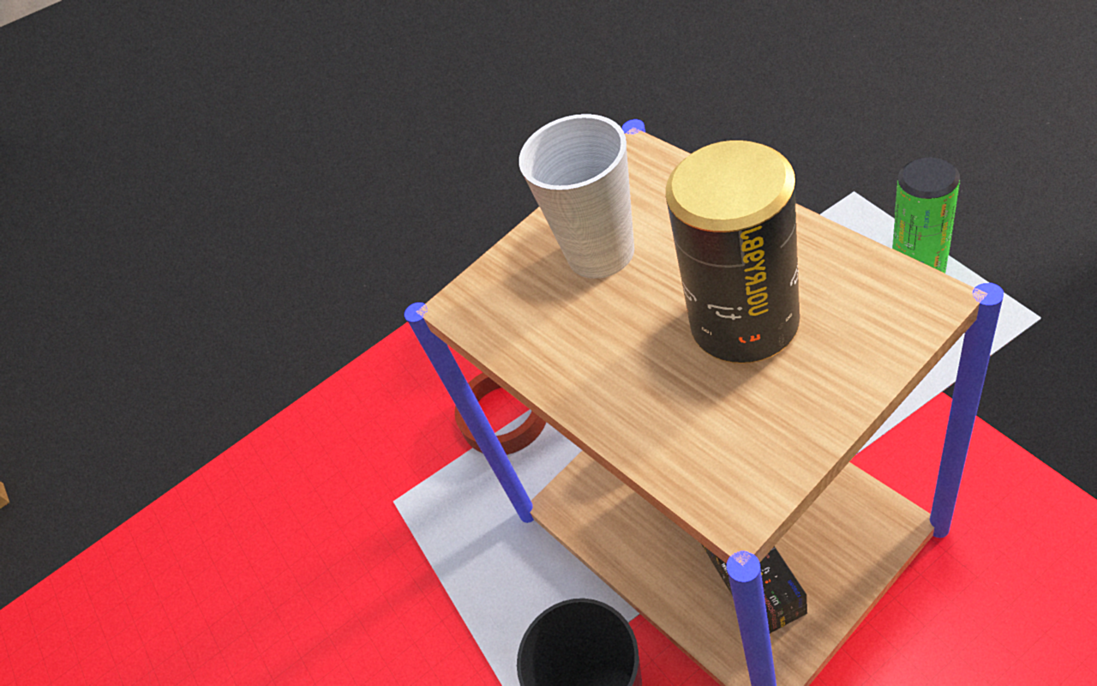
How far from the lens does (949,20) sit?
2.105 m

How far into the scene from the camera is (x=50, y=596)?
3.134ft

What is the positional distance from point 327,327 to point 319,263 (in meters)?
0.207

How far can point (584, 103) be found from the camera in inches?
88.09

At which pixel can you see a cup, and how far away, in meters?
(589,205), 0.554 meters

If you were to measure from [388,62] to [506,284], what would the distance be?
2101 millimetres

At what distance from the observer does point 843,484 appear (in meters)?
0.804

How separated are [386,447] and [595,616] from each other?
349 mm

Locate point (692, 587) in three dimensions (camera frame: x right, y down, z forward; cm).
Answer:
(12.3, 20.8, 78.0)

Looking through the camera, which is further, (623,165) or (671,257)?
(671,257)

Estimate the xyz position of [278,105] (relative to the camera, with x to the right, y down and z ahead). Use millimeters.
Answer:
(-752, -664, 2555)

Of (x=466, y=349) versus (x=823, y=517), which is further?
(x=823, y=517)

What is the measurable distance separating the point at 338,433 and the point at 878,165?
135.5 cm

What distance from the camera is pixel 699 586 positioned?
779 millimetres

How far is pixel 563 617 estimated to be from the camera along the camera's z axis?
2.324 ft

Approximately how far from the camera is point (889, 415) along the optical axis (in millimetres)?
520

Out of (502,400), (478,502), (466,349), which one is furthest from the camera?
(502,400)

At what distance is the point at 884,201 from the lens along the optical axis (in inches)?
71.79
